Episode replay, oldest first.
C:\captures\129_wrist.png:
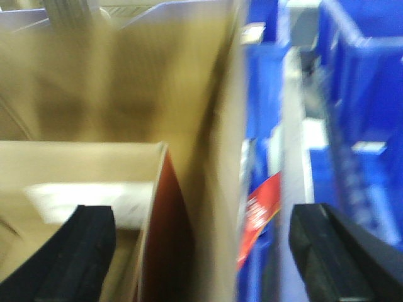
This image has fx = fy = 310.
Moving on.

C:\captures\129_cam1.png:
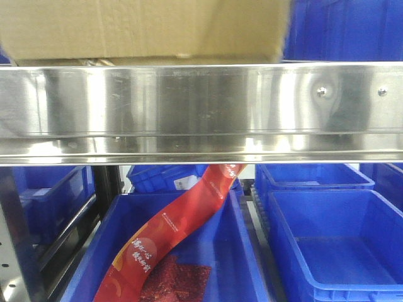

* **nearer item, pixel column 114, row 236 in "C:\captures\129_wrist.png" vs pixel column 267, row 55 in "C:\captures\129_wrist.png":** Pixel column 114, row 236 in "C:\captures\129_wrist.png".
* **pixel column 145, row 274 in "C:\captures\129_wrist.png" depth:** 0.22 m.
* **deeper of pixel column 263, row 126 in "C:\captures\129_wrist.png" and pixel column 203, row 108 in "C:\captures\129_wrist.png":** Pixel column 263, row 126 in "C:\captures\129_wrist.png".
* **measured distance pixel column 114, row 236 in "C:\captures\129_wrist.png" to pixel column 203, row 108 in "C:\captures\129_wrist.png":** 0.31 m.
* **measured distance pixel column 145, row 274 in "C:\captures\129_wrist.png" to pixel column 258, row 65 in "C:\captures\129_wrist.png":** 0.33 m.
